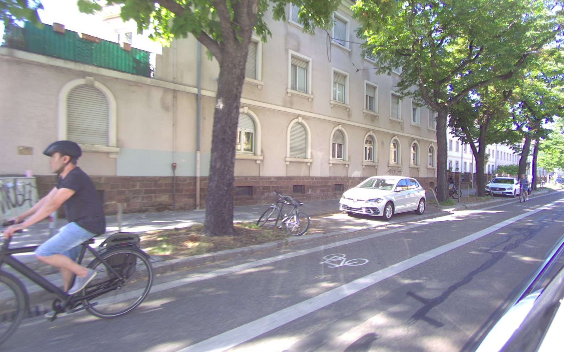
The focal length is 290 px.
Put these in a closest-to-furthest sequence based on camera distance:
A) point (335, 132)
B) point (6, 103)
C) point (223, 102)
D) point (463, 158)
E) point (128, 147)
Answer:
point (223, 102)
point (6, 103)
point (128, 147)
point (335, 132)
point (463, 158)

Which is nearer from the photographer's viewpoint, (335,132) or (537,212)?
(537,212)

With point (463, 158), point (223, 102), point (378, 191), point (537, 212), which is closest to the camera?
point (223, 102)

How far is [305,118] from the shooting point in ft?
45.6

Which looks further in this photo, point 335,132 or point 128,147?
point 335,132

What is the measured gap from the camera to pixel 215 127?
601 centimetres

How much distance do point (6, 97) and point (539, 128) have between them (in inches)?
1362

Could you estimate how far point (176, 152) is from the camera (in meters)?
9.89

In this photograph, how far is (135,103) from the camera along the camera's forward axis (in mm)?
9048

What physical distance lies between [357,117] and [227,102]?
40.1 feet

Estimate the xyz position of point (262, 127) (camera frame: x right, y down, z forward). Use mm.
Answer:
(-676, -1833, 12205)

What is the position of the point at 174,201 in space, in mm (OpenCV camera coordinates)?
(-3442, 919, 9725)

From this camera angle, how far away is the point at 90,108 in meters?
8.37

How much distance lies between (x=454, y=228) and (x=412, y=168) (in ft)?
46.1

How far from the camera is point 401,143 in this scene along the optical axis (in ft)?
65.5

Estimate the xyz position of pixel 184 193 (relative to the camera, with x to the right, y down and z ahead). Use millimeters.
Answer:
(-3226, 686, 10007)

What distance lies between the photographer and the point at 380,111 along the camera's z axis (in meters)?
18.3

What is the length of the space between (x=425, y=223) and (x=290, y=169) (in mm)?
6078

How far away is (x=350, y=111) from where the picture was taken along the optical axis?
53.2 feet

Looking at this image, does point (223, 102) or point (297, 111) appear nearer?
point (223, 102)

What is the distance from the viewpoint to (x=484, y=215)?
10898 mm

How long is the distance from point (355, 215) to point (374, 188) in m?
1.12

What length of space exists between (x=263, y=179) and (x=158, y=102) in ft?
16.1
